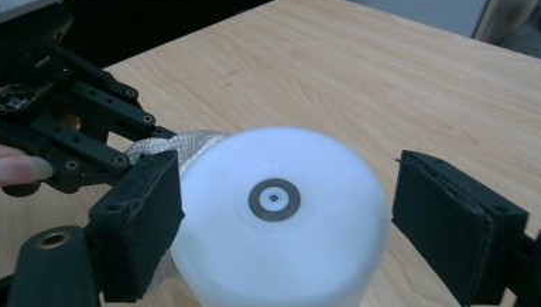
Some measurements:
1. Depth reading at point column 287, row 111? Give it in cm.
33.8cm
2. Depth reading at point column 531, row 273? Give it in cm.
6.1cm
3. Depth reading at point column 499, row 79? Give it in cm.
35.1cm
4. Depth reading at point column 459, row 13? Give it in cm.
133.8cm
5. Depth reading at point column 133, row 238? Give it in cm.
6.4cm
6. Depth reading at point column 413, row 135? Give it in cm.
30.1cm
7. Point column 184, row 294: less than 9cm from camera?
nope
